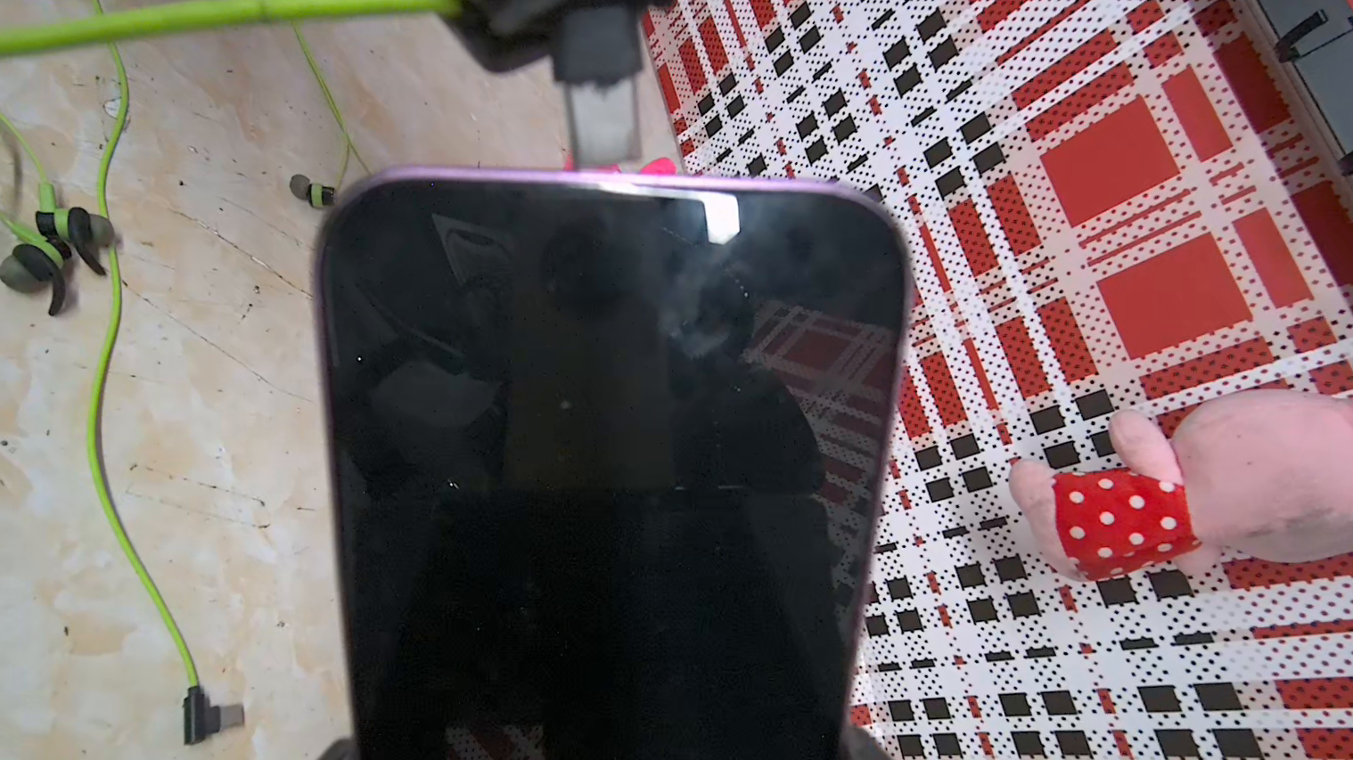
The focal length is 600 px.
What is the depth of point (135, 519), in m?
0.252
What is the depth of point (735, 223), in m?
0.072
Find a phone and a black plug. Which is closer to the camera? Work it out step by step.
Phone: pixel (610, 356), depth ≈ 7.4 cm
Black plug: pixel (206, 716), depth ≈ 24.5 cm
Comparison: 7.4 < 24.5
Closer to the camera: phone
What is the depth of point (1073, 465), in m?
0.510
